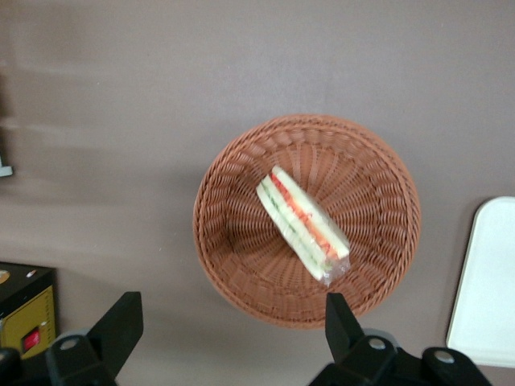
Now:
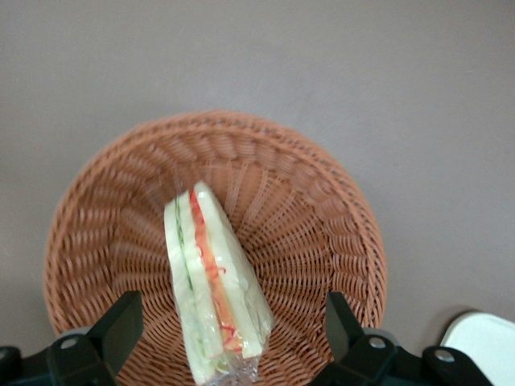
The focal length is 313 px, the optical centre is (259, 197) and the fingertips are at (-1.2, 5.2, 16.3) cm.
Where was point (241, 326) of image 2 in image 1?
[333, 242]
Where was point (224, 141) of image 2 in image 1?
[282, 135]
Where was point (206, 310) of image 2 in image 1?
[308, 239]
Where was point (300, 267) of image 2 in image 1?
[356, 202]
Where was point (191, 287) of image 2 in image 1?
[294, 230]
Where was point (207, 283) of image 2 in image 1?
[303, 225]
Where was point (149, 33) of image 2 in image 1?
[207, 77]
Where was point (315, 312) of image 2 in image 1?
[374, 231]
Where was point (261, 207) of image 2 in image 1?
[318, 170]
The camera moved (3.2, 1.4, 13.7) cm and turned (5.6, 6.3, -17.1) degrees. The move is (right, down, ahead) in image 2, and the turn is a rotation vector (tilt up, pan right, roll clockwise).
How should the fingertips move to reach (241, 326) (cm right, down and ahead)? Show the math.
In image 1: (333, 242)
Lens distortion: small
Corrected for the turn = (333, 242) rotated by (-5.6, -6.3, 17.1) degrees = (278, 287)
Disparity in y = 287 − 326 = -39 px
Pixels from centre = 287 − 197 = 90 px
Depth = (focal length × move down − pixels from centre × move ahead) / disparity = (313 × 1.4 − 90 × 13.7) / (-39) = (438.2 − 1233) / (-39) = -794.8 / (-39) = 20.4 cm
Right of the camera = (x − centre x) × depth / focal length = (241 − 259) × 20.4 / 313 = -1.2 cm
Down from the camera = (y − centre y) × depth / focal length = (326 − 197) × 20.4 / 313 = 8.4 cm
Offset = (right, down, depth) − fingertips = (-1.2, 8.4, 20.4) − (-1.2, 5.2, 16.3) = (0.0, 3.2, 4.1) cm
If I closed now, would that point be between the fingertips? no
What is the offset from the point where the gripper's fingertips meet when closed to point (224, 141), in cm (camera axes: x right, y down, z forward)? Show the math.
In image 1: (282, 135)
Lens distortion: small
Corrected for the turn = (282, 135) rotated by (-5.6, -6.3, 17.1) degrees = (260, 170)
Disparity in x = 260 − 224 = 36 px
Pixels from centre = 260 − 259 = 1 px
Depth = (focal length × move right − pixels from centre × move ahead) / disparity = (313 × 3.2 − 1 × 13.7) / 36 = (1001.6 − 13.7) / 36 = 987.9 / 36 = 27.4 cm
Right of the camera = (x − centre x) × depth / focal length = (224 − 259) × 27.4 / 313 = -3.1 cm
Down from the camera = (y − centre y) × depth / focal length = (141 − 197) × 27.4 / 313 = -4.9 cm
Offset = (right, down, depth) − fingertips = (-3.1, -4.9, 27.4) − (-1.2, 5.2, 16.3) = (-1.9, -10.1, 11.1) cm
If I closed now, would that point be between the fingertips? no
